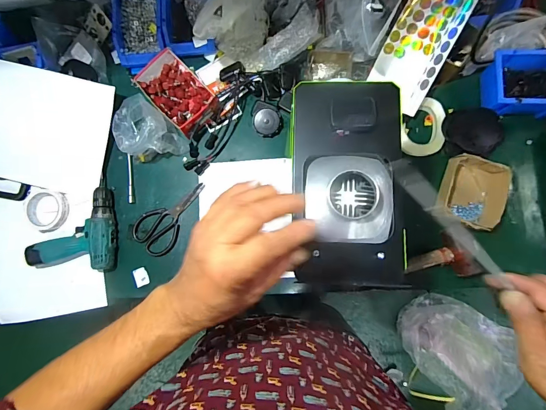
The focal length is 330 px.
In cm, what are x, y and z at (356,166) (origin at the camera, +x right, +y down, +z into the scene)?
(10.6, -4.9, 44.4)

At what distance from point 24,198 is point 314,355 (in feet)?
2.489

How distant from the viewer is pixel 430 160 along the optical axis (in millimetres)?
771

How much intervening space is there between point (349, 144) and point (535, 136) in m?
0.567

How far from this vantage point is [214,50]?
2.586 ft

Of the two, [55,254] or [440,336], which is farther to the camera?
[440,336]

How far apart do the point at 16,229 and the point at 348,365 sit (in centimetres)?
78.3

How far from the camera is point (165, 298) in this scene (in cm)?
31.3

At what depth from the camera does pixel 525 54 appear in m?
0.723

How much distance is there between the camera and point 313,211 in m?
0.439

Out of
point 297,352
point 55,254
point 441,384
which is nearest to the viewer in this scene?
point 297,352

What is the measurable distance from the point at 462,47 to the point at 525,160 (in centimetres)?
28.0

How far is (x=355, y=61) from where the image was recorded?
0.779 m

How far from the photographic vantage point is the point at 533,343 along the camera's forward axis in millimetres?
356

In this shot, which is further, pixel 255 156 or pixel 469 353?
pixel 469 353

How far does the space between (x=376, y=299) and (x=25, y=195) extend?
1.312 meters

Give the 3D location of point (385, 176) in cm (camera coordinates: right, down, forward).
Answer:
(14.1, -3.6, 44.2)

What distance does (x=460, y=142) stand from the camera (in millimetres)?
721

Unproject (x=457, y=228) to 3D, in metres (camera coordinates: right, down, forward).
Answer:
(0.367, 0.048, 0.707)

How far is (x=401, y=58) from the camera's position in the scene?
2.412ft

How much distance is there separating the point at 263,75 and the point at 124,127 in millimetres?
339

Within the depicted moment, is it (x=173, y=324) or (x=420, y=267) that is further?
(x=420, y=267)

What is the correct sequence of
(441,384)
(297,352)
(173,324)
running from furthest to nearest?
(441,384), (297,352), (173,324)
